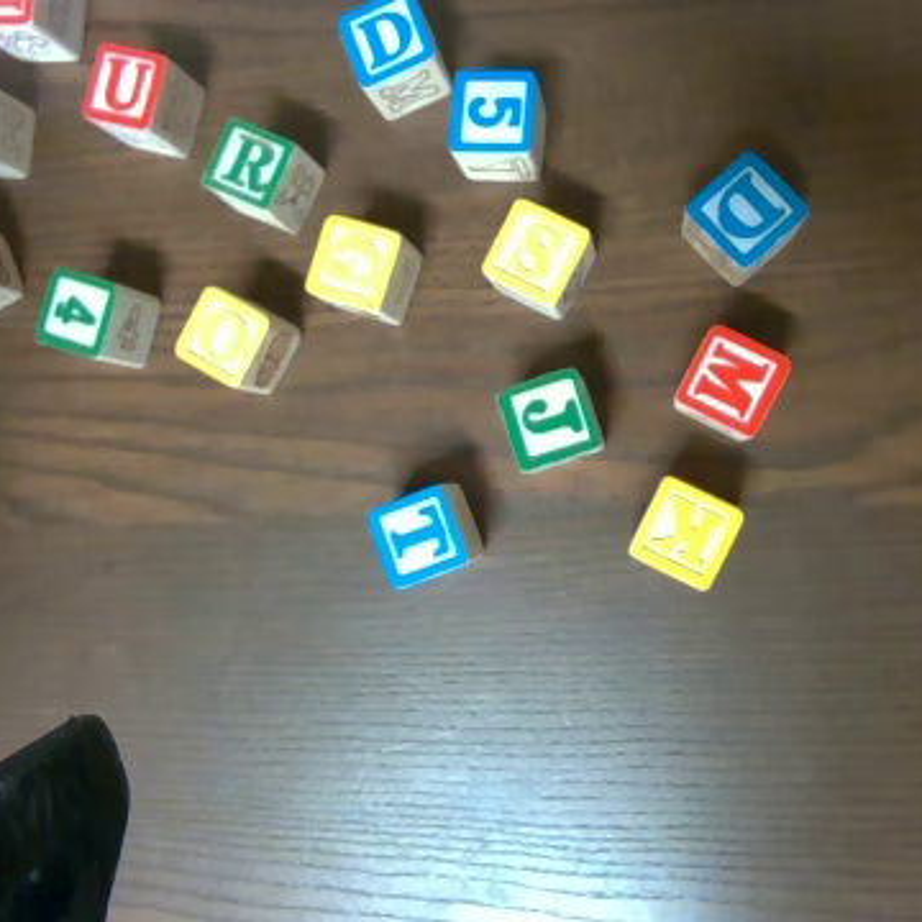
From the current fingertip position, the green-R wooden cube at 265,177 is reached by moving 9.5 cm left, 3.8 cm up and 25.1 cm forward.
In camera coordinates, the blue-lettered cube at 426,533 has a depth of 29.6 cm.
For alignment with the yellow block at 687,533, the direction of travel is right.
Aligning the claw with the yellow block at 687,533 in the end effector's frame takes 5.7 cm right and 7.0 cm down.
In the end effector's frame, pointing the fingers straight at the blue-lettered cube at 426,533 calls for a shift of 3.3 cm left and 7.7 cm down.
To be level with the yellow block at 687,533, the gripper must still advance 17.5 cm.
